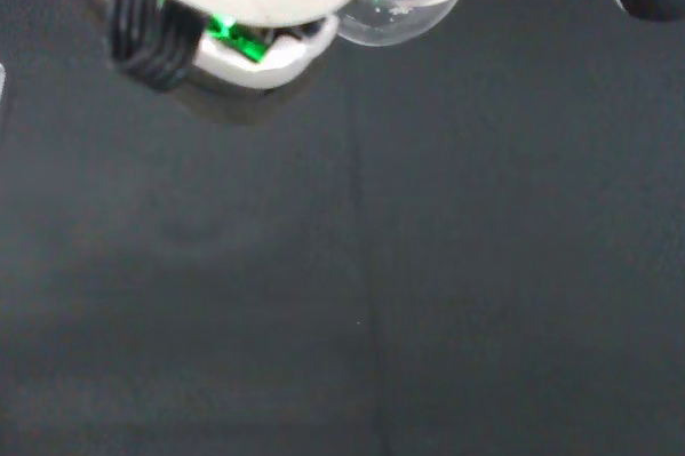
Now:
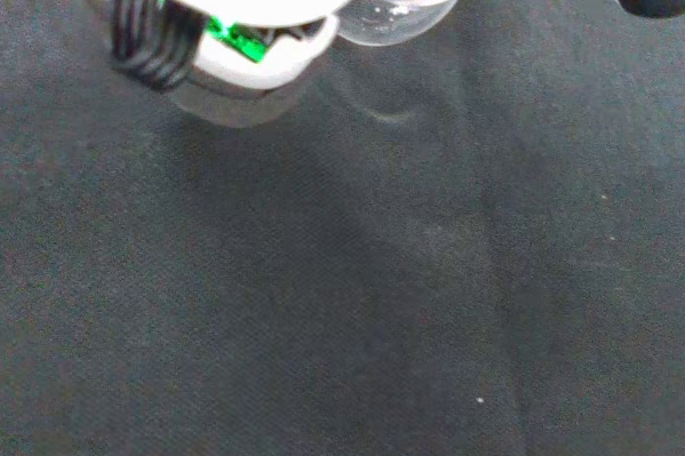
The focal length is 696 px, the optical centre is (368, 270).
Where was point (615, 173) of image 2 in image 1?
[423, 240]
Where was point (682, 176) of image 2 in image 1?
[452, 241]
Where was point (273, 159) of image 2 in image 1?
[290, 240]
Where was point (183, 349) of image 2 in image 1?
[262, 302]
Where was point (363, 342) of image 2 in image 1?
[321, 301]
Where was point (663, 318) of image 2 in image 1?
[436, 294]
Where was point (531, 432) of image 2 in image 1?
[379, 331]
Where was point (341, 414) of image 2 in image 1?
[313, 323]
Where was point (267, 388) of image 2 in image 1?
[289, 314]
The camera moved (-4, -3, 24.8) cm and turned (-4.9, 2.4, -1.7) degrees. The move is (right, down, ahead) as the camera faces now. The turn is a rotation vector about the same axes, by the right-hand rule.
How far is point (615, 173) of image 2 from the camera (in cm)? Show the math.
Same point in image 1: (423, 240)
Lens distortion: small
Without the rotation = (423, 240) rotated by (4.9, -2.4, 1.7) degrees = (396, 181)
Disparity in x = 396 - 615 = -219 px
Pixels from centre = 396 - 368 = 28 px
Depth = (focal length * move right - pixels from centre * move ahead) / disparity = (696 * (-4) - 28 * 24.8) / (-219) = (-2784 - 694.4) / (-219) = -3478.4 / (-219) = 15.9 cm
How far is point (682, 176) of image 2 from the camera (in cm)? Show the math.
Same point in image 1: (452, 241)
Lens distortion: small
Without the rotation = (452, 241) rotated by (4.9, -2.4, 1.7) degrees = (425, 183)
Disparity in x = 425 - 682 = -257 px
Pixels from centre = 425 - 368 = 57 px
Depth = (focal length * move right - pixels from centre * move ahead) / disparity = (696 * (-4) - 57 * 24.8) / (-257) = (-2784 - 1413.6) / (-257) = -4197.6 / (-257) = 16.3 cm
